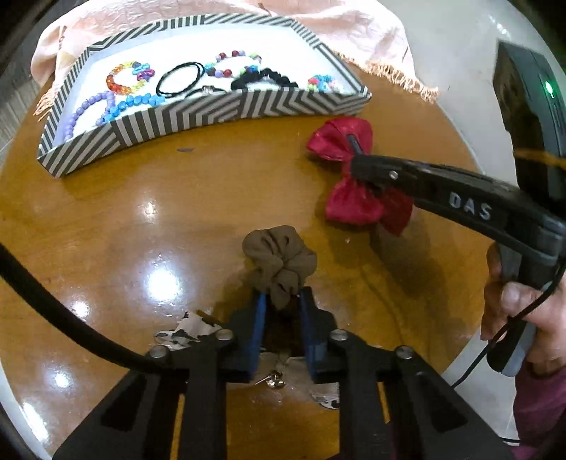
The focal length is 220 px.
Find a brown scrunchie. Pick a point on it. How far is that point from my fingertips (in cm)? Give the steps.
Where the fingertips would meet: at (283, 294), depth ~ 13.1 cm
Brown scrunchie: at (282, 257), depth ~ 11.0 cm
Ahead = object depth - fingertip depth = 11.0 - 13.1 = -2.1 cm
Right of the fingertips ~ 0.0 cm
Down from the fingertips ~ -2.4 cm
Straight-line distance = sqrt(ahead**2 + right**2 + down**2) = sqrt((-2.1)**2 + 0.0**2 + (-2.4)**2) = 3.2 cm
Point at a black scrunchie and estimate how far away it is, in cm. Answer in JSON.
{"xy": [250, 77], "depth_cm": 17.9}
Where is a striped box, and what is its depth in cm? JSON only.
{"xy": [166, 119], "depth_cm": 13.0}
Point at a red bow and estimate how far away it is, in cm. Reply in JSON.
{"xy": [352, 203], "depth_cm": 15.4}
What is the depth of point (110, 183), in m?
0.126
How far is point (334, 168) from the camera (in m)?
0.184
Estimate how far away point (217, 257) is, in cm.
13.5
